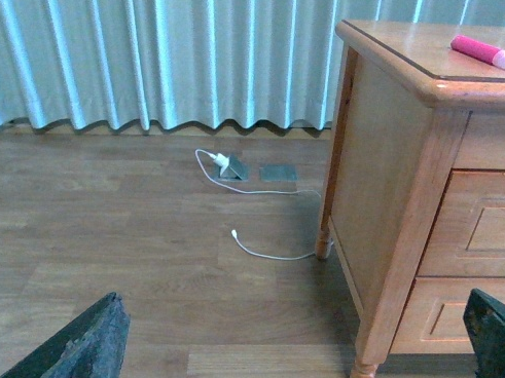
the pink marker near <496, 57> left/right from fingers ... right: 24 centimeters
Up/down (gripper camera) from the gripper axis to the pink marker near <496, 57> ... up
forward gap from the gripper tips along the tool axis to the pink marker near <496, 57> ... 37 centimeters
